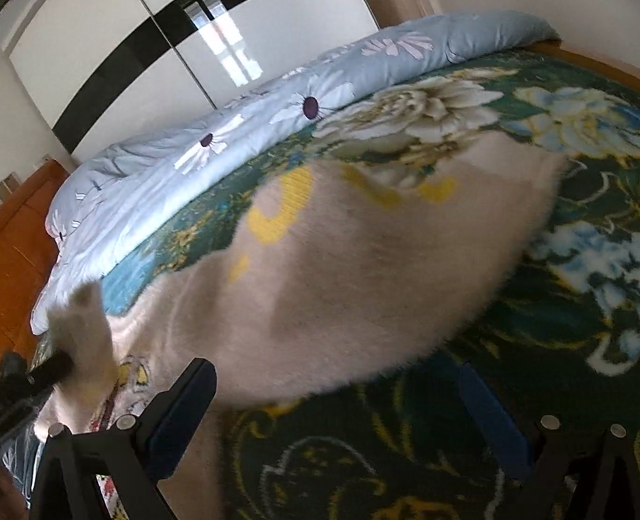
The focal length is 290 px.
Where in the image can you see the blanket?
(595, 308)

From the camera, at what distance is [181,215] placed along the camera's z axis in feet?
1.55

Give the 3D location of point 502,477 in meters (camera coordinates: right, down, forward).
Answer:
(0.067, 0.080, 0.067)

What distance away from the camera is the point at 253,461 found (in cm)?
12.2

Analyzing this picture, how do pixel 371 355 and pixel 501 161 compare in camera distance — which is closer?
pixel 371 355

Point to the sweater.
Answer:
(361,275)

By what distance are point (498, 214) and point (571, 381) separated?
0.10 meters

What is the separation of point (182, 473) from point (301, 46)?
5.610 feet

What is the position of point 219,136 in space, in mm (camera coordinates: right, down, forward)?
(-207, -255, 526)

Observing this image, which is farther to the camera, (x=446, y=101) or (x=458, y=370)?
(x=446, y=101)

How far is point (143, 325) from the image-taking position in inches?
9.83

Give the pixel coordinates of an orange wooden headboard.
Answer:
(5, 261)

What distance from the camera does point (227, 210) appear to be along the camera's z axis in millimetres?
360

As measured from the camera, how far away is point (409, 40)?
38.5cm

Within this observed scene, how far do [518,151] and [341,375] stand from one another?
200 mm

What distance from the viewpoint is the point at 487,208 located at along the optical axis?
14.9cm

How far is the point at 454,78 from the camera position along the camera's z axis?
33.3 cm

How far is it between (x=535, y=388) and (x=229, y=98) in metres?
1.73

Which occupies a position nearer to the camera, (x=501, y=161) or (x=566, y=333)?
(x=566, y=333)

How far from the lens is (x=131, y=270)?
1.481 ft
